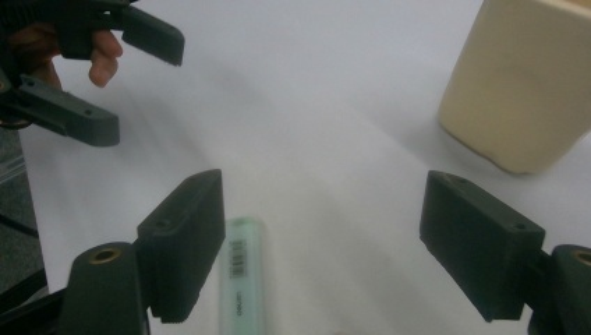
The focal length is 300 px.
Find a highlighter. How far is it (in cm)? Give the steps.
Pixel: (240, 278)
Edge pixels: (222, 276), (262, 276)
Span in the image = 262 - 222 = 40 px
Physical span ≈ 2.3 cm
Distance from the camera = focal length * physical span / span in the image = 300 * 2.3 / 40 = 17.2 cm
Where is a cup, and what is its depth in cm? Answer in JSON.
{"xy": [523, 90], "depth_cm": 16.7}
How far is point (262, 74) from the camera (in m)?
0.293
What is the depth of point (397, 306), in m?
0.173
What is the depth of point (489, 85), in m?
0.181
